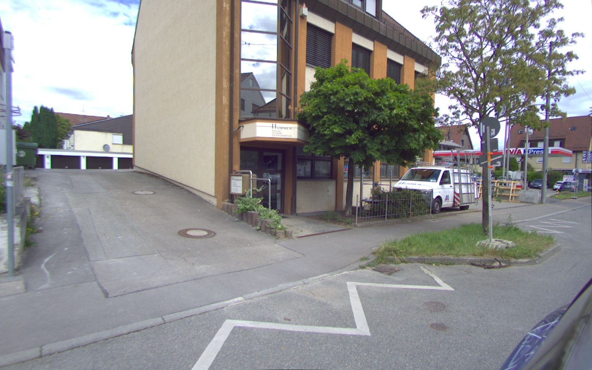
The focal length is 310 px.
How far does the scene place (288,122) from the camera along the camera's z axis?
28.1 feet

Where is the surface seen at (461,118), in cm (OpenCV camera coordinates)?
(507, -181, 919)

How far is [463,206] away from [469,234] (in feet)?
28.7

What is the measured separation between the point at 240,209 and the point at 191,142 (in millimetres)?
3931

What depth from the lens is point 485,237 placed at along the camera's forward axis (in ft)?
21.3

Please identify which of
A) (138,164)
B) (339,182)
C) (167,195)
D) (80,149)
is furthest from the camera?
(80,149)

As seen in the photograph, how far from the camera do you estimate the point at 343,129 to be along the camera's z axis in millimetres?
7801

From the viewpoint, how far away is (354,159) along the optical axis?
8.29 metres

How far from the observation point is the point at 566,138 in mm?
56601

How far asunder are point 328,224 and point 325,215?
0.96 metres

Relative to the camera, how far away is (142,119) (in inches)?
618

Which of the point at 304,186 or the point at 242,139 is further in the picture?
the point at 304,186

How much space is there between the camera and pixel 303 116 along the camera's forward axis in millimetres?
9055

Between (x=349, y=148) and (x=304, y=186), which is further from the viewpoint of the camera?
(x=304, y=186)

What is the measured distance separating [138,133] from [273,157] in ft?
29.3

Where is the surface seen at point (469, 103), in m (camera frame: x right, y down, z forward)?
(4.34, -1.84, 7.48)

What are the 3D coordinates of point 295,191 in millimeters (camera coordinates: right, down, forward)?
(106, 330, 10528)

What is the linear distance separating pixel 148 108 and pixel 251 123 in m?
8.61

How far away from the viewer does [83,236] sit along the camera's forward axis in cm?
555

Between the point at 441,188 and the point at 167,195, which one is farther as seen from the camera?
the point at 441,188

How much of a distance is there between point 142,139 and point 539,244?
53.4 feet

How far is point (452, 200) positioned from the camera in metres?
13.2

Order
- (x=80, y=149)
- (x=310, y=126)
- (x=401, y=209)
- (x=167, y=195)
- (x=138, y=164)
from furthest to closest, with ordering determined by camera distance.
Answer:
(x=80, y=149) → (x=138, y=164) → (x=401, y=209) → (x=167, y=195) → (x=310, y=126)
